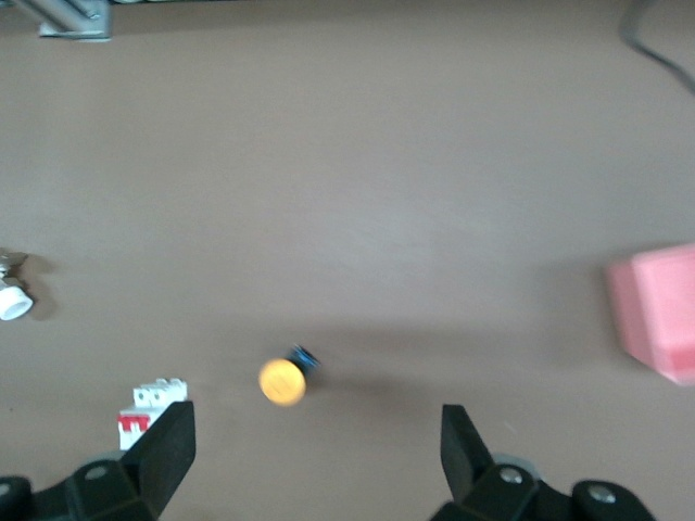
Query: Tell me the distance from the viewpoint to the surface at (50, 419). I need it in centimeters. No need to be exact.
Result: 48 centimeters
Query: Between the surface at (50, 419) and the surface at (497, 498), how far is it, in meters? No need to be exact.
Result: 0.56 meters
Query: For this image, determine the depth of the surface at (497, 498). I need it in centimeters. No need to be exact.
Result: 10 centimeters
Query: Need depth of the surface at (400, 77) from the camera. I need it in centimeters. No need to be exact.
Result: 46 centimeters
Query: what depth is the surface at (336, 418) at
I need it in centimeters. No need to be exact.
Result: 45 centimeters
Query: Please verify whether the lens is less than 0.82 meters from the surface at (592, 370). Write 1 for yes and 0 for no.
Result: 1
